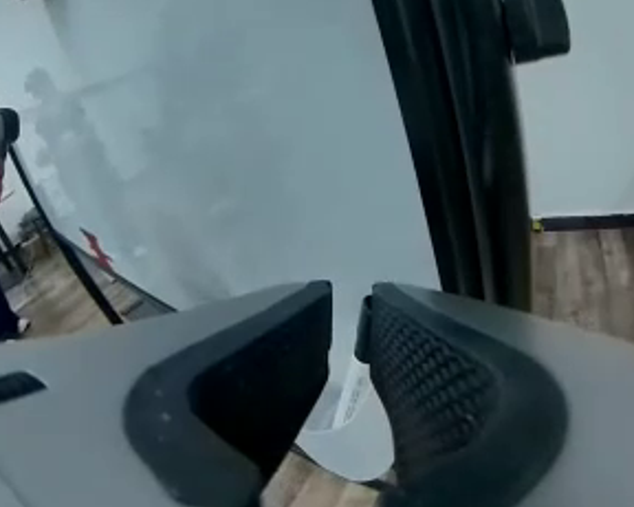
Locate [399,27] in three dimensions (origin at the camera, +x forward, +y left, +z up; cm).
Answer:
(8.5, -2.6, 6.9)

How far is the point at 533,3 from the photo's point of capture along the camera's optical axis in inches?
2.48

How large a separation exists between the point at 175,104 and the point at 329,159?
0.114 metres

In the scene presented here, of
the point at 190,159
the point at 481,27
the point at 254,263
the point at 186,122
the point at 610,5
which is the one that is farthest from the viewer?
the point at 610,5

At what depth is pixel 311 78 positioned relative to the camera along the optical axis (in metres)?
0.122

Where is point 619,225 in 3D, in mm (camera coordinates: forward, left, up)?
(1228, -1384, 13)

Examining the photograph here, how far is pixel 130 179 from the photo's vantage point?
293mm

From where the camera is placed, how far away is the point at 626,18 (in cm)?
66.4

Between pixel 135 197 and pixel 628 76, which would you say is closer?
pixel 135 197

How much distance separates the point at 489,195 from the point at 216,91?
141 mm

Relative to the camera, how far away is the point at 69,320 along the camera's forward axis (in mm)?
2277

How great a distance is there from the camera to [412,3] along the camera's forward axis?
77 mm

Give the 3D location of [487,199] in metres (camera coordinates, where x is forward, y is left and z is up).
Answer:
(0.104, -0.057, 0.015)

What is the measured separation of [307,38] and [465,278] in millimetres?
121

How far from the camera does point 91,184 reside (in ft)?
1.276

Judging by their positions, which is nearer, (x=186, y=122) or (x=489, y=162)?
(x=489, y=162)

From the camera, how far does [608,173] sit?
1.104 meters

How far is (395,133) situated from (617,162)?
1.552m

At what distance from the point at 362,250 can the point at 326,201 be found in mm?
31

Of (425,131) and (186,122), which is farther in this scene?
(186,122)

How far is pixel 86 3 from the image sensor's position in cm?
17.6

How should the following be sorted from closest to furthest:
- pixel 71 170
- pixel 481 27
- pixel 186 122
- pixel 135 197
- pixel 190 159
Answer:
pixel 481 27
pixel 186 122
pixel 190 159
pixel 135 197
pixel 71 170

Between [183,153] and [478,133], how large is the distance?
0.619ft
